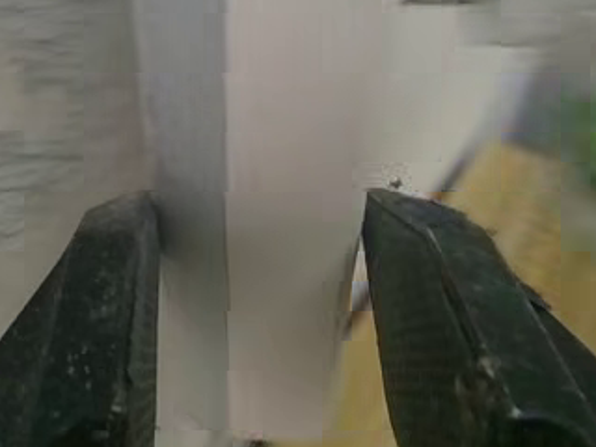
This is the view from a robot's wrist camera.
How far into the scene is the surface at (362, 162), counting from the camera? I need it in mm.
88 mm.
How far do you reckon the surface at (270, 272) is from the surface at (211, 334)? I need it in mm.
15 mm.
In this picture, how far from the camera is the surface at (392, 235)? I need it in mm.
90 mm.
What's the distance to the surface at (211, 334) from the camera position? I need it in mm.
103 mm.
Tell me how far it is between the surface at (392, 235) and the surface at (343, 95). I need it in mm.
18 mm.
